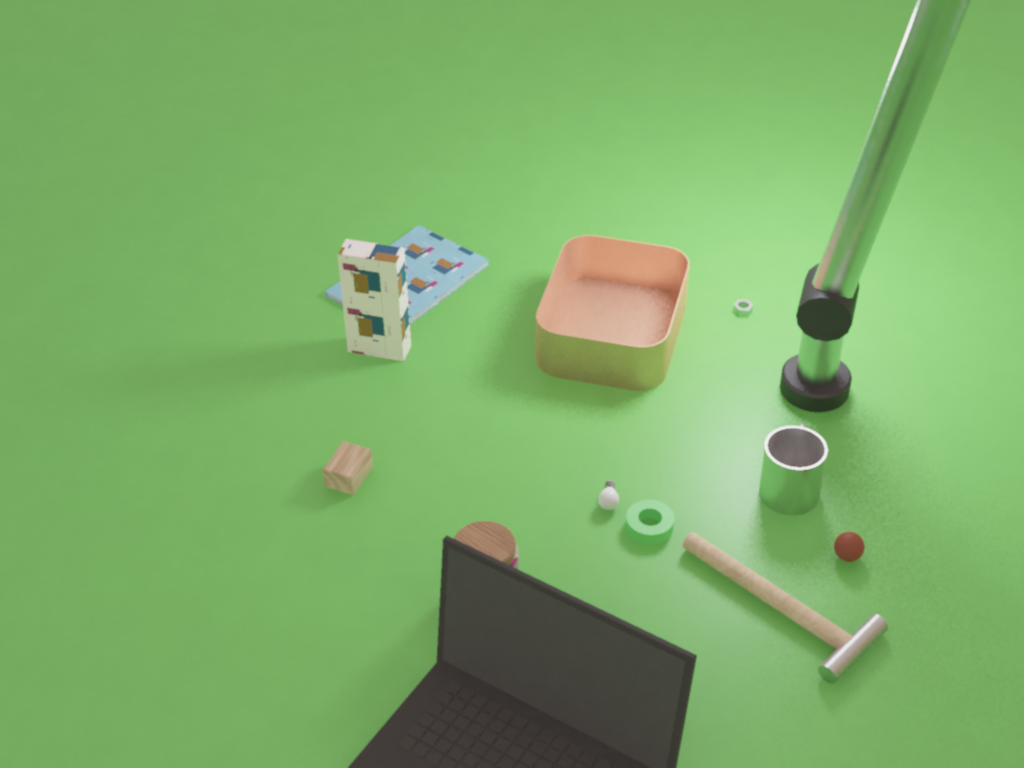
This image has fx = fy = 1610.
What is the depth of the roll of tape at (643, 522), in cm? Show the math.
Real size: about 6.2 cm
Edges: (626, 522), (673, 522)
Size in pixels = 673 - 626 = 47 px
Distance = focal length * real size / size in pixels = 1610 * 6.2 / 47 = 212.4 cm
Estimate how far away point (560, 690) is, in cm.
186.9
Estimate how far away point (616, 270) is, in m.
2.522
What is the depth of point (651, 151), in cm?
281.0
